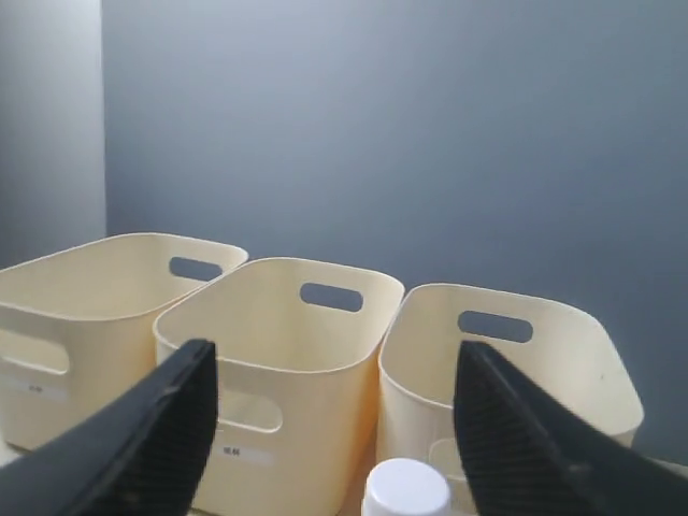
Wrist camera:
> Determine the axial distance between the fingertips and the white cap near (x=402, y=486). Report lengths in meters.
0.088 m
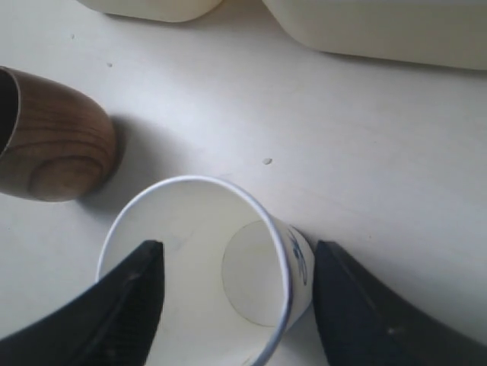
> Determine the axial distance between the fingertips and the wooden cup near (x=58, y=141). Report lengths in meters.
0.100 m
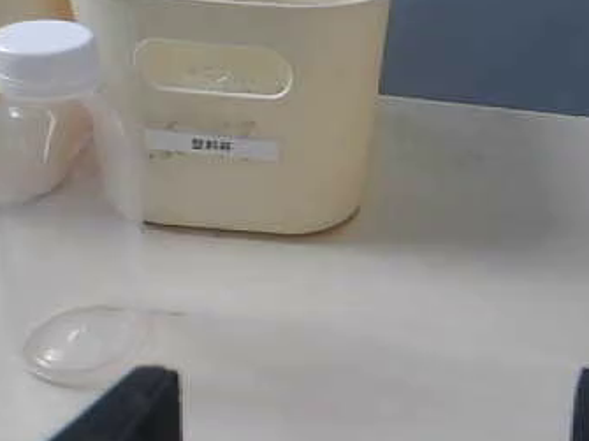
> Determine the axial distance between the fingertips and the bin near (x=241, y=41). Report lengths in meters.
0.325 m
